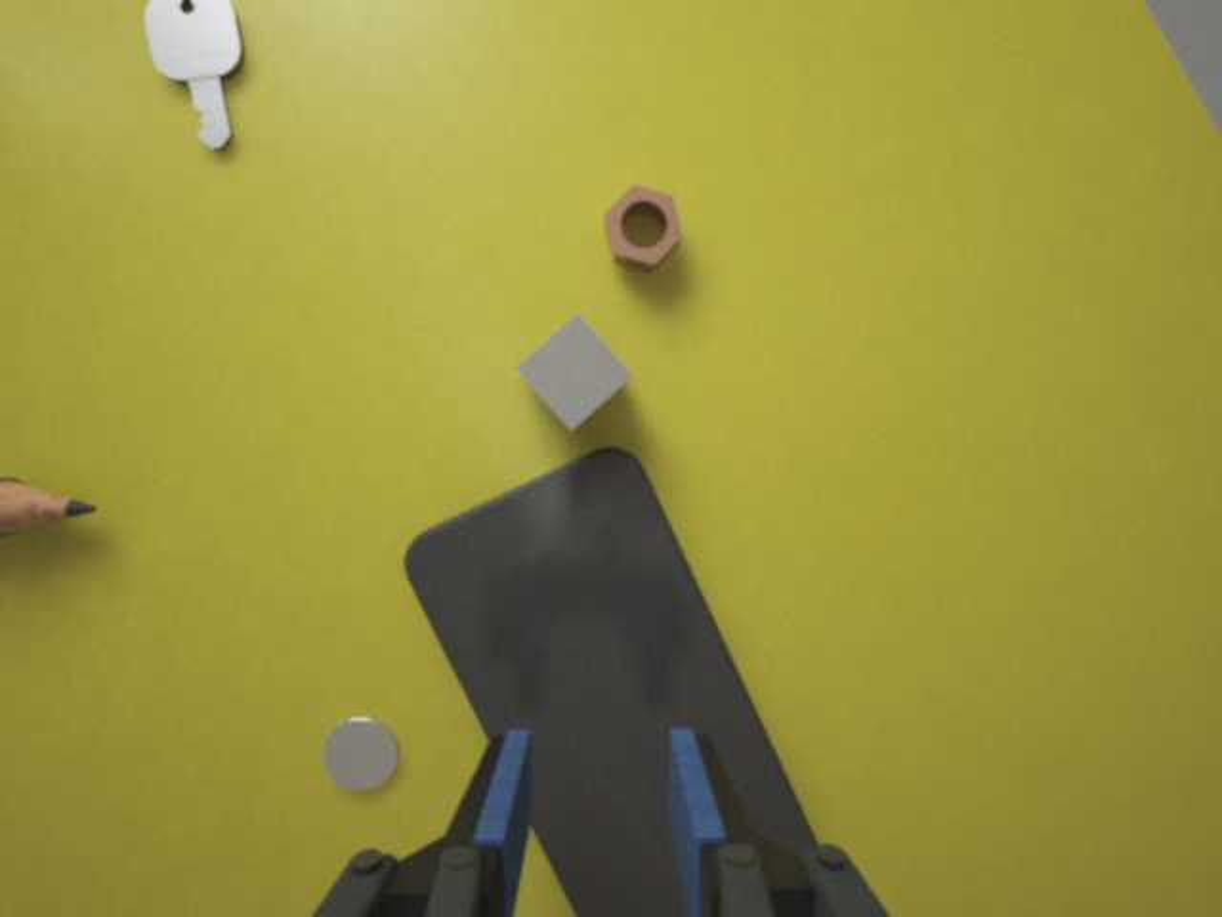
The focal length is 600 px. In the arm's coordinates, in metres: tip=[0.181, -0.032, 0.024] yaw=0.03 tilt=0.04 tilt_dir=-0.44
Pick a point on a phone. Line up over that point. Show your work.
Phone: pixel (596, 673)
Going straight down, the gripper lands at: (597, 718)
Error right in the image: about 0.000 m
Error up in the image: about 0.013 m
Image right, in the arm's axes = (cos(yaw), sin(yaw)) = (cos(0.03), sin(0.03)) = (1.000, 0.030)
Image up, in the arm's axes = (-sin(yaw), cos(yaw)) = (-0.030, 1.000)
Move = error right * image right + error up * image up = 0.000 * (1.000, 0.030) + 0.013 * (-0.030, 1.000) = (0.000, 0.013) m
Target = tip + move = (0.181, -0.032) + (0.000, 0.013) = (0.181, -0.019) m
Length of the move = sqrt(0.000^2 + 0.013^2) = 0.013 m
Lined up already (within 0.02 m)? 0.013 < 0.02, so yes
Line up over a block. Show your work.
Block: pixel (573, 371)
Going straight down, the gripper lands at: (597, 718)
Error right in the image: about -0.006 m
Error up in the image: about 0.096 m
Image right, in the arm's axes = (cos(yaw), sin(yaw)) = (cos(0.03), sin(0.03)) = (1.000, 0.030)
Image up, in the arm's axes = (-sin(yaw), cos(yaw)) = (-0.030, 1.000)
Move = error right * image right + error up * image up = -0.006 * (1.000, 0.030) + 0.096 * (-0.030, 1.000) = (-0.009, 0.096) m
Target = tip + move = (0.181, -0.032) + (-0.009, 0.096) = (0.172, 0.064) m
Length of the move = sqrt((-0.009)^2 + 0.096^2) = 0.096 m
Lined up already (within 0.02 m)? 0.096 >= 0.02, so no
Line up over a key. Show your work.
Key: pixel (199, 56)
Going straight down, the gripper lands at: (597, 718)
Error right in the image: about -0.108 m
Error up in the image: about 0.182 m
Image right, in the arm's axes = (cos(yaw), sin(yaw)) = (cos(0.03), sin(0.03)) = (1.000, 0.030)
Image up, in the arm's axes = (-sin(yaw), cos(yaw)) = (-0.030, 1.000)
Move = error right * image right + error up * image up = -0.108 * (1.000, 0.030) + 0.182 * (-0.030, 1.000) = (-0.113, 0.179) m
Target = tip + move = (0.181, -0.032) + (-0.113, 0.179) = (0.068, 0.147) m
Length of the move = sqrt((-0.113)^2 + 0.179^2) = 0.212 m
Lined up already (within 0.02 m)? 0.212 >= 0.02, so no
